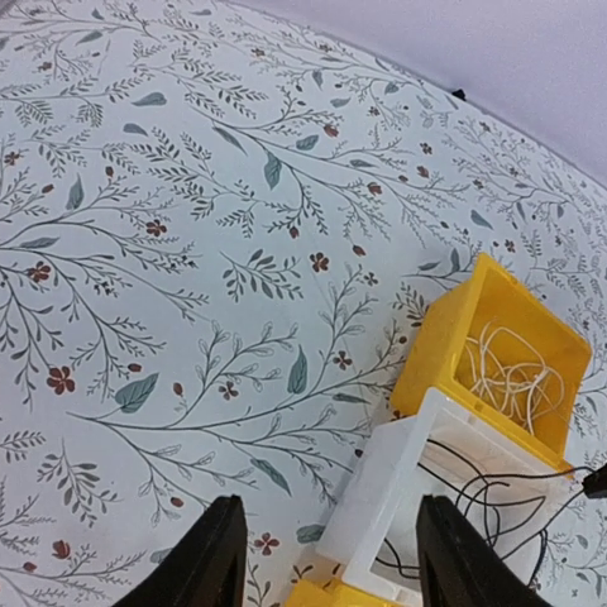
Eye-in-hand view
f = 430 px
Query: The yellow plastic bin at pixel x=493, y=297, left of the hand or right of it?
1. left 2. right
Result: 2
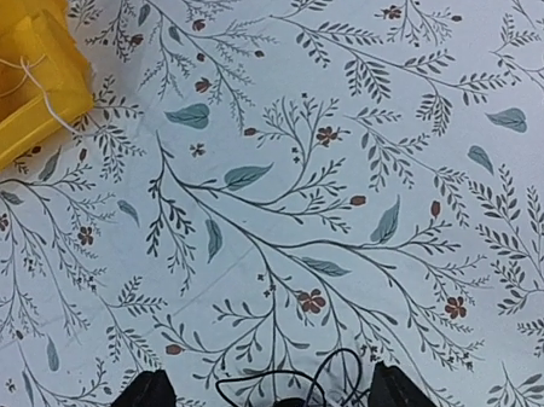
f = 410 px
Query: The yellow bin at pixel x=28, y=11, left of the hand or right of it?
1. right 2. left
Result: 2
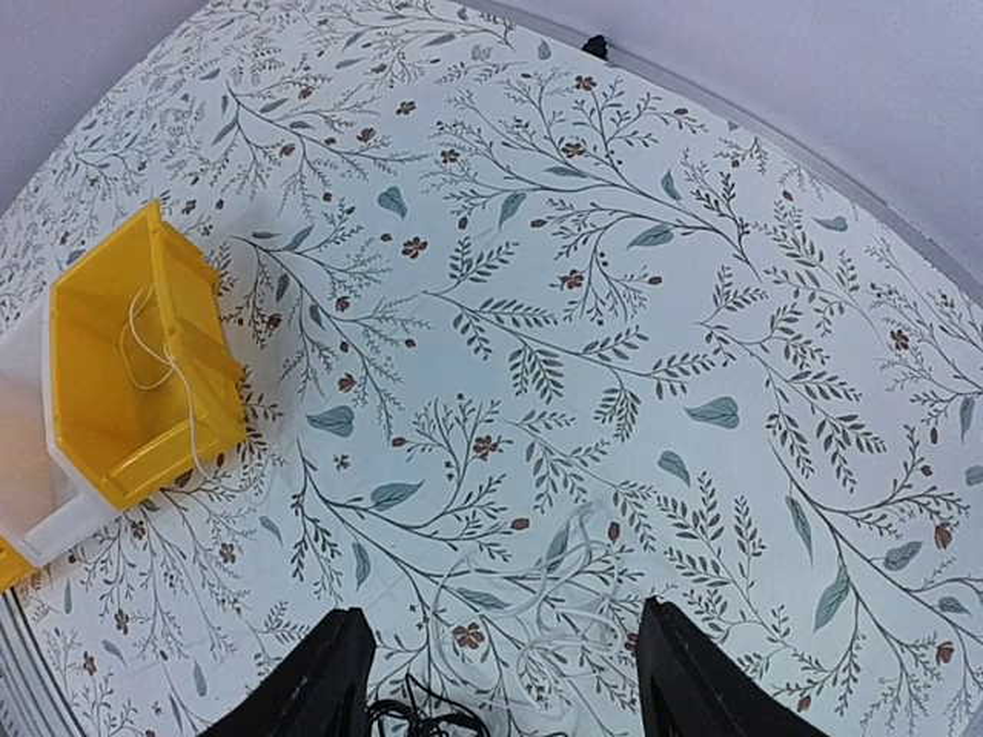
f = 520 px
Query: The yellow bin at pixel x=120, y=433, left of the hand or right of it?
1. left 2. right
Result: 1
